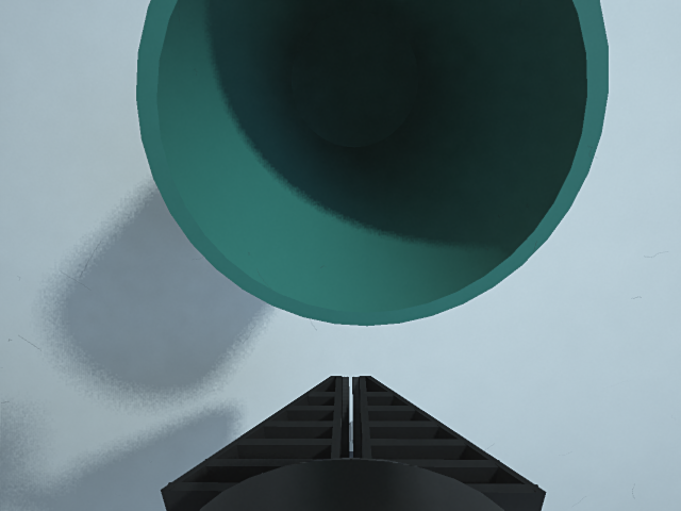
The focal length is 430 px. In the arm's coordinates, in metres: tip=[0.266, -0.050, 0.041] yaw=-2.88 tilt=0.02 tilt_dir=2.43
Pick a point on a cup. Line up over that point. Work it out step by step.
Cup: pixel (370, 142)
Where the gripper would land: (348, 276)
Offset right in the picture ≈ 0.008 m
Offset up in the picture ≈ 0.057 m
Picture right, in the arm's axes = (cos(yaw), sin(yaw)) = (cos(-2.88), sin(-2.88)) = (-0.966, -0.259)
Picture up, in the arm's axes = (-sin(yaw), cos(yaw)) = (0.259, -0.966)
Move = offset right × picture right + offset up × picture up = 0.008 × (-0.966, -0.259) + 0.057 × (0.259, -0.966) = (0.007, -0.057) m
New position = tip + move = (0.266, -0.050) + (0.007, -0.057) = (0.273, -0.107) m
Distance to move = √(0.007² + (-0.057)²) = 0.057 m
Lined up before moving (within 0.02 m)? 0.057 ≥ 0.02, so no
